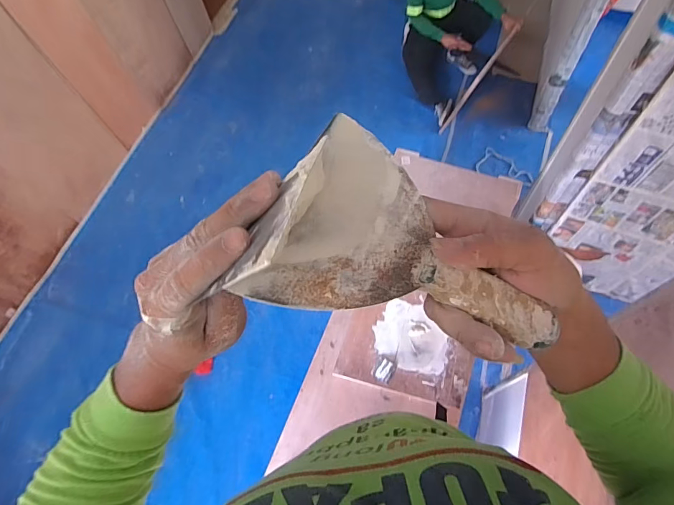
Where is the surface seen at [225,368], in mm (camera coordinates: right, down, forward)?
(-627, 665, 2395)

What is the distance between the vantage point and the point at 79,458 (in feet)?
1.112

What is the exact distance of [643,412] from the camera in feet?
0.980

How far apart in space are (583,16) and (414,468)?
2808 mm

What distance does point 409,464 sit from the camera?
29.7cm

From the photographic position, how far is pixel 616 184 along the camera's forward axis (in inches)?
63.53

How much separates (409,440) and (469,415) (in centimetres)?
208.9

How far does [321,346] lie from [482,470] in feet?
4.710

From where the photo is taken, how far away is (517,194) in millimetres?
1920

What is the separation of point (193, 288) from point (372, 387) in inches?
57.80

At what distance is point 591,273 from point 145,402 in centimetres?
248.4

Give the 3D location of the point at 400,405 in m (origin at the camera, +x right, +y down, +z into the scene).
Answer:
(0.246, 0.588, 1.534)

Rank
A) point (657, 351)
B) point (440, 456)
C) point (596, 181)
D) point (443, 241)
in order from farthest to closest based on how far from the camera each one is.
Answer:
point (596, 181) → point (657, 351) → point (440, 456) → point (443, 241)

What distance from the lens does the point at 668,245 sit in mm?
1790

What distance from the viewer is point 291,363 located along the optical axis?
2.443 m

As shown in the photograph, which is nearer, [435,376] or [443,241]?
[443,241]

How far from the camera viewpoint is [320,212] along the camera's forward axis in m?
0.257

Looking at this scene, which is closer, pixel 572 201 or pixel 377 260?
pixel 377 260

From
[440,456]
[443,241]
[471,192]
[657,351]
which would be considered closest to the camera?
[443,241]

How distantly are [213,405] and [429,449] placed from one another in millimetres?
2260

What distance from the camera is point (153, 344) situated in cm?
32.1

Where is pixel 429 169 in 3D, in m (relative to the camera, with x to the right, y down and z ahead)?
(0.482, -0.428, 2.060)

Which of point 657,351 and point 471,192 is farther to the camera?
point 471,192
